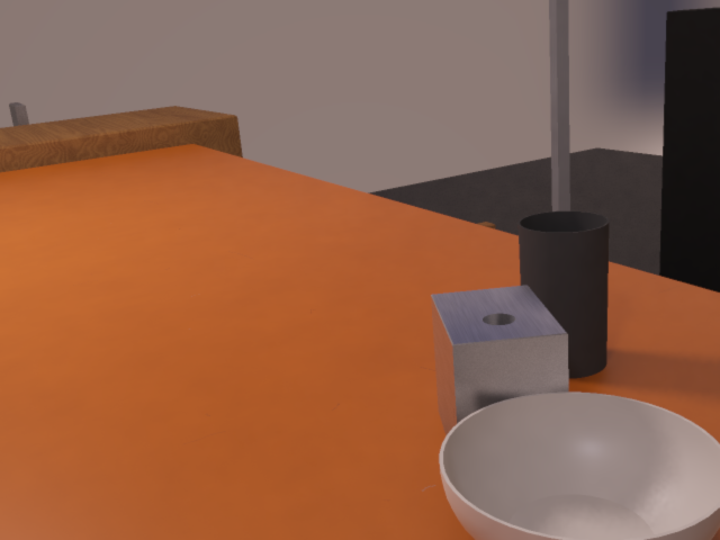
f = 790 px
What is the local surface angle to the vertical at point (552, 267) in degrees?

Around 1 degree

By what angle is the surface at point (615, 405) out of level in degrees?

Around 86 degrees

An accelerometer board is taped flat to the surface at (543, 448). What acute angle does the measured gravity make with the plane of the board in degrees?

Around 40 degrees

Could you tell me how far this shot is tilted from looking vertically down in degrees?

Around 73 degrees

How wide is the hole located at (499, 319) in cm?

Around 1.5 cm

